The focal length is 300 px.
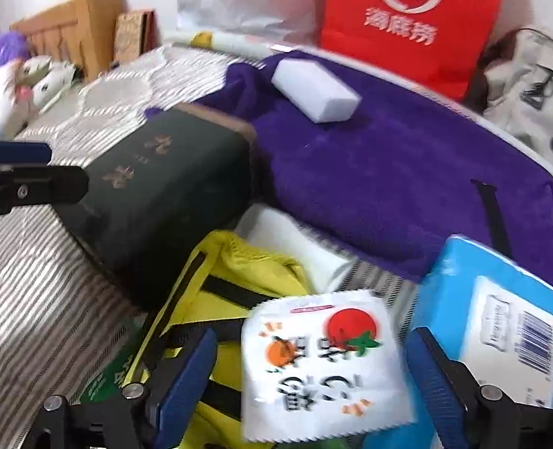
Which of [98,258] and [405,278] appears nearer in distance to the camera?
[98,258]

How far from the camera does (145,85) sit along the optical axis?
14.21 inches

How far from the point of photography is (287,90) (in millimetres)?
286

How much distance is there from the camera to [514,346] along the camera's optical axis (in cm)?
10.0

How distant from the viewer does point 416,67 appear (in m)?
0.34

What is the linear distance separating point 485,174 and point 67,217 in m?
0.36

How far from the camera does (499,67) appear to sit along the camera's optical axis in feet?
0.94

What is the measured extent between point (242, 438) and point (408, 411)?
0.206ft

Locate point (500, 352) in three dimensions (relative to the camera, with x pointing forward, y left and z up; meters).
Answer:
(0.099, -0.100, -0.057)

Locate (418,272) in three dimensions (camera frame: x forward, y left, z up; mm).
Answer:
(179, -92, -30)

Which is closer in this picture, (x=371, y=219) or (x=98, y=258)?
(x=98, y=258)

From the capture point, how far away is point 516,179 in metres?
0.24

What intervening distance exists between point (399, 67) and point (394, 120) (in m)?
0.12

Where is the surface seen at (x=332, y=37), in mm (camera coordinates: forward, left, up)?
(387, -75, 283)

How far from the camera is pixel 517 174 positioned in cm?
24.2

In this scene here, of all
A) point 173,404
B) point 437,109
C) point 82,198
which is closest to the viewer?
point 173,404

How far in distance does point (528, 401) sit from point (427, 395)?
6.9 cm

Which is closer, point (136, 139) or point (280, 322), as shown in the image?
point (280, 322)

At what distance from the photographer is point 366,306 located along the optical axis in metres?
0.12

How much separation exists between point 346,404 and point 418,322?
67 millimetres

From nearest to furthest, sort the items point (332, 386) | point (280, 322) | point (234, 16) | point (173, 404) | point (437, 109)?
1. point (173, 404)
2. point (332, 386)
3. point (280, 322)
4. point (437, 109)
5. point (234, 16)

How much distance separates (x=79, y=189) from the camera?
127 millimetres

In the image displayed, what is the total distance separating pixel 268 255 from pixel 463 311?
9.8 cm
